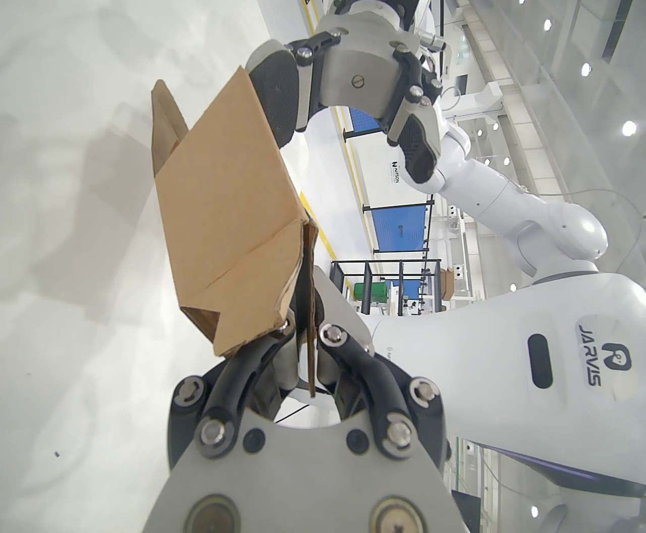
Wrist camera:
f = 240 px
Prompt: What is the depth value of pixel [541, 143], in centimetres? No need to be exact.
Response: 389 cm

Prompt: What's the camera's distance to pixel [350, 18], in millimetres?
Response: 154 mm

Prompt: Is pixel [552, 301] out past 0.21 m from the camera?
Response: yes

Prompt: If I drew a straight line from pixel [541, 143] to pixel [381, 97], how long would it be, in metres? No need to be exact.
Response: 5.84 m

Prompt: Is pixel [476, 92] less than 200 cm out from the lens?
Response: no

